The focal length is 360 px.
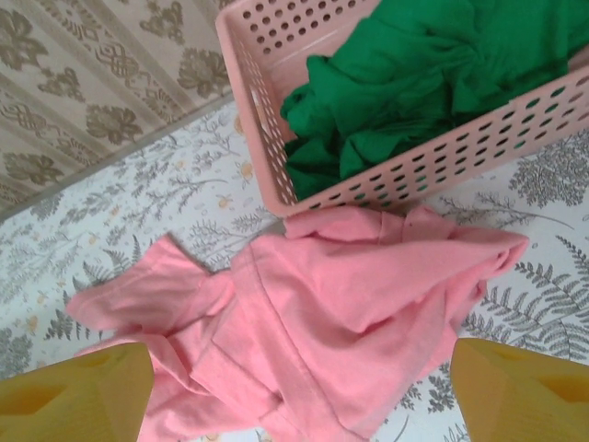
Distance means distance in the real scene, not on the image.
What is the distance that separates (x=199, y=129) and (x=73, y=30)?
153 millimetres

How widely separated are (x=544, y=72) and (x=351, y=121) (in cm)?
15.6

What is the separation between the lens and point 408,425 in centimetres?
23.3

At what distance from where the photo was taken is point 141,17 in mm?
360

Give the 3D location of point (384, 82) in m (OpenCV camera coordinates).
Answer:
(0.061, -0.097, 0.251)

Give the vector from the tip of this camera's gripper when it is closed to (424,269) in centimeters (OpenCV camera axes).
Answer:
(7.3, -0.7, 11.6)

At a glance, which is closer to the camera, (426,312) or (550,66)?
(426,312)

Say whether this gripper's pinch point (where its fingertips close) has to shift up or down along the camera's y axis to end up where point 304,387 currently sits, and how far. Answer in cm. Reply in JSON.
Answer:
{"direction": "down", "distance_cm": 7.3}

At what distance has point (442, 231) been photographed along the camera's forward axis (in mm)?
230

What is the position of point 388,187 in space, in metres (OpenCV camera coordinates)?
(0.064, -0.023, 0.251)

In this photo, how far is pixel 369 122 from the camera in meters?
0.28

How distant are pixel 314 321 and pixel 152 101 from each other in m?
0.35

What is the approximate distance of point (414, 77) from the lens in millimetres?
266

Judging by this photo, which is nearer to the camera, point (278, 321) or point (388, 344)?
point (388, 344)

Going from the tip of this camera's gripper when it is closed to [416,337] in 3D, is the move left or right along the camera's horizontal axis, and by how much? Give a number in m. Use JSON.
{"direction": "right", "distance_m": 0.069}

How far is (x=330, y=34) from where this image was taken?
1.284 ft

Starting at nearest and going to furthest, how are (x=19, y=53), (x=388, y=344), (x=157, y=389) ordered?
(x=388, y=344), (x=157, y=389), (x=19, y=53)

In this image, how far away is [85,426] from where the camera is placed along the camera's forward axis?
0.218 ft

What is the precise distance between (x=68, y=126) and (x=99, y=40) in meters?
0.13

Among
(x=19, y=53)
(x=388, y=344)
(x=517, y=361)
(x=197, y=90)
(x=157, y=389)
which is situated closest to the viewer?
(x=517, y=361)

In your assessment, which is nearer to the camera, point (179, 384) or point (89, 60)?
point (179, 384)

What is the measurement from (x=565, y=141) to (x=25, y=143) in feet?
1.90

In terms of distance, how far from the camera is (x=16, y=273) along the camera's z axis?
17.63 inches

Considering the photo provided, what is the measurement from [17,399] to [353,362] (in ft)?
0.59

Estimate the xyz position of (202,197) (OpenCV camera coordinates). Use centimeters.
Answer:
(-10.1, -2.5, 38.1)

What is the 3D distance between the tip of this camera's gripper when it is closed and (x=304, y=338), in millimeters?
153

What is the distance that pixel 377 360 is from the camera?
21.2 cm
